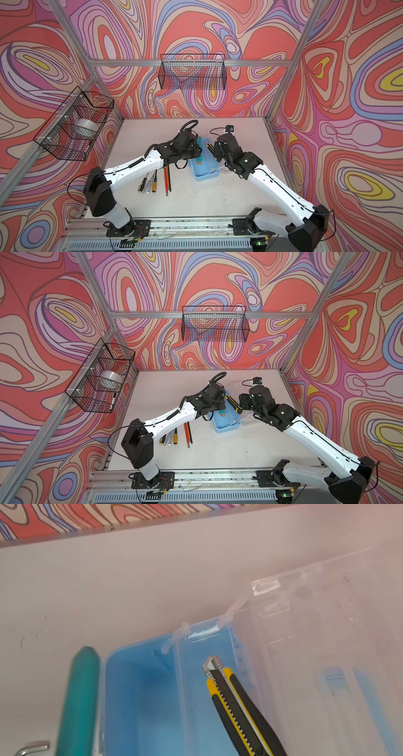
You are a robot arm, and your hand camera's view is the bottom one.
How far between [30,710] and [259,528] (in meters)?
0.423

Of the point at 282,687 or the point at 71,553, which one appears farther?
the point at 71,553

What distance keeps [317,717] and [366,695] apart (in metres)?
0.061

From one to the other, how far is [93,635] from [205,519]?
0.848 ft

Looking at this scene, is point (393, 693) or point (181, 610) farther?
point (181, 610)

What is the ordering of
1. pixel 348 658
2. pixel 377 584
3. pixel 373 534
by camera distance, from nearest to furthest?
pixel 348 658
pixel 377 584
pixel 373 534

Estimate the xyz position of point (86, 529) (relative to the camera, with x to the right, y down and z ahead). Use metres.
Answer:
(-0.218, -0.181, 0.652)

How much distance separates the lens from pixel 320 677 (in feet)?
1.165

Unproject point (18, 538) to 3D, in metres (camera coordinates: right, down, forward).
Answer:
(-0.367, -0.172, 0.703)

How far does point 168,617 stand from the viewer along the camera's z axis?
47.1 centimetres

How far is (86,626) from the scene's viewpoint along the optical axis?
0.508 metres

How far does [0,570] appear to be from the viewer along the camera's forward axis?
644 mm

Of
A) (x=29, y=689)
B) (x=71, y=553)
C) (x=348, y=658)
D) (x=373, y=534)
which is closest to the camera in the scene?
(x=348, y=658)

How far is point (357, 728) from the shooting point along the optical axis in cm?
31.5

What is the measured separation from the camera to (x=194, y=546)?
527mm

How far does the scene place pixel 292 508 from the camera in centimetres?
50.7

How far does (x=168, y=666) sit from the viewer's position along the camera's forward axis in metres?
0.410

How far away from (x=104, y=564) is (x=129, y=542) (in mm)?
57

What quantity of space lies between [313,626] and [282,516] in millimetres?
203

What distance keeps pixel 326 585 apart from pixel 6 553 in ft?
1.983

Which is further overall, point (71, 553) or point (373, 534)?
point (71, 553)

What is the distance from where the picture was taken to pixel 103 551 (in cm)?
58.6

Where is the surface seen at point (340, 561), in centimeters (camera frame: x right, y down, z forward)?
(20.1, -9.1, 42.7)
